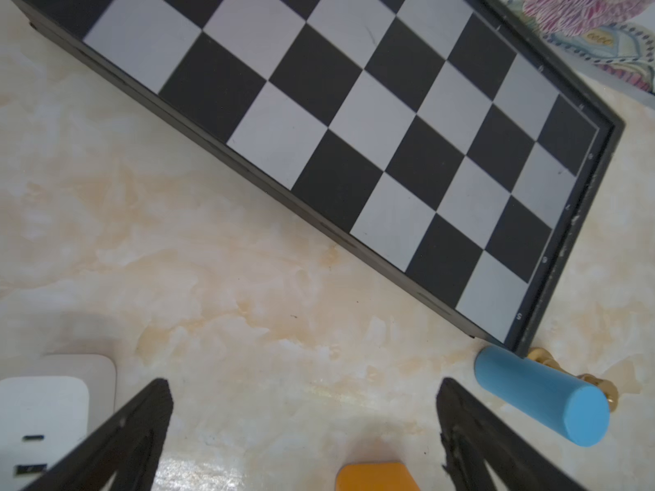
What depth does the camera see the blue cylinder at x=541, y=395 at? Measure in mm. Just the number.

161

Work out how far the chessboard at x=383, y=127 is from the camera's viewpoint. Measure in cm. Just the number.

15

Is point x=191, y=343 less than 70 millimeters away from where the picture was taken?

no

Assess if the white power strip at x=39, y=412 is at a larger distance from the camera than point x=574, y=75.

no

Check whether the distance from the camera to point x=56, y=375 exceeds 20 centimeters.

no

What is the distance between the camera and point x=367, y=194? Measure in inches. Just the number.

6

